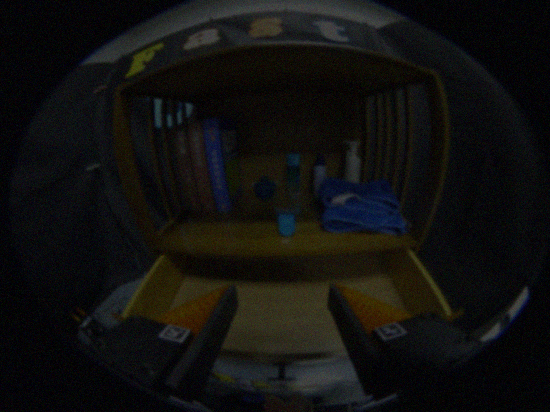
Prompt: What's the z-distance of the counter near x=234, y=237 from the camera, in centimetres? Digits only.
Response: 35.4

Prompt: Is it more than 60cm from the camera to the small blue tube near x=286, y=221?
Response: No.

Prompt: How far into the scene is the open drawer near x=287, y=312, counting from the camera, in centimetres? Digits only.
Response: 29.7

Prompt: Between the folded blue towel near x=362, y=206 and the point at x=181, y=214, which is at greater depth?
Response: point at x=181, y=214

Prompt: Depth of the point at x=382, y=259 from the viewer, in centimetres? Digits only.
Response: 38.0

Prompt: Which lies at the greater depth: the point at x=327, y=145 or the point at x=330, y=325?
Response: point at x=327, y=145

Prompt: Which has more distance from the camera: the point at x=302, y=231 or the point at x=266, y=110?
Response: point at x=266, y=110

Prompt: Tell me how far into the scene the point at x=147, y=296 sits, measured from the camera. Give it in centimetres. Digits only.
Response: 23.7

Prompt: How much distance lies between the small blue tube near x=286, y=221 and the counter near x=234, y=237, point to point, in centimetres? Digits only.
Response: 10.8

